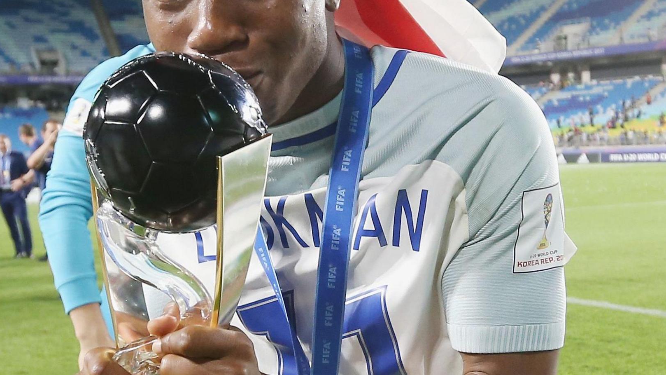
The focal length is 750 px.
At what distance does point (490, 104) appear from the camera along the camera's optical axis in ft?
4.45

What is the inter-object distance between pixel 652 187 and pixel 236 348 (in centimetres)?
1544

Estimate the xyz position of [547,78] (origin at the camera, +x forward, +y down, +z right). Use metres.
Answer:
(35.81, -5.13, 10.01)

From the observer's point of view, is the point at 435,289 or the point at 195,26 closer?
the point at 195,26

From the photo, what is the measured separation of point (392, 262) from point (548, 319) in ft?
0.96

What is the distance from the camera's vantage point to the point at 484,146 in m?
1.33

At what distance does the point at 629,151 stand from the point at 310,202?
2485 cm

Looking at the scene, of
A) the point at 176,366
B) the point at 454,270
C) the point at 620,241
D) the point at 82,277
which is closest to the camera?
the point at 176,366

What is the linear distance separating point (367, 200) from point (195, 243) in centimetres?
35

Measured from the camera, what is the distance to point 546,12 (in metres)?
34.9

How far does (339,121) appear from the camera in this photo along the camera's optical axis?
4.59ft

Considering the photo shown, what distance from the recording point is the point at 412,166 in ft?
4.50

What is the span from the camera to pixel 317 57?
1328 millimetres

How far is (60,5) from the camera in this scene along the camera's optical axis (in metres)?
36.6

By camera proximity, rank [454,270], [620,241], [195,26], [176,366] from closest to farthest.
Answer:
[176,366] < [195,26] < [454,270] < [620,241]

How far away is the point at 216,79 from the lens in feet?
2.75

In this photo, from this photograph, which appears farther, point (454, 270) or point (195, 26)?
point (454, 270)

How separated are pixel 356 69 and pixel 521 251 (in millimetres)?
471

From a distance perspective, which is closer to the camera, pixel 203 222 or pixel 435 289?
pixel 203 222

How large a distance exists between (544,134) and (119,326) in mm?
826

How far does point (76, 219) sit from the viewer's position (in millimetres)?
1988

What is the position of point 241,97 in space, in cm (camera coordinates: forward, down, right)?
(85, -10, -10)

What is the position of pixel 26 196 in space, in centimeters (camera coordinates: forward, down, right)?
(904, 12, -378)
